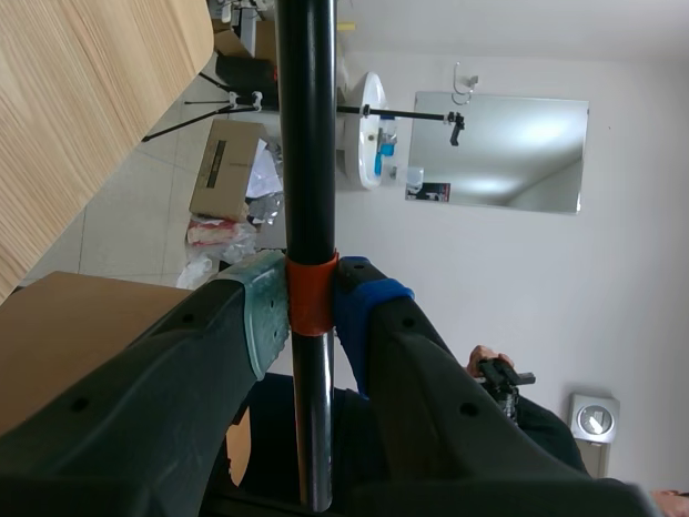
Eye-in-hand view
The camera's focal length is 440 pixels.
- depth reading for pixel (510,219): 2.35 m
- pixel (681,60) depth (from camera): 2.12 m
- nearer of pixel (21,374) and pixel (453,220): pixel (21,374)
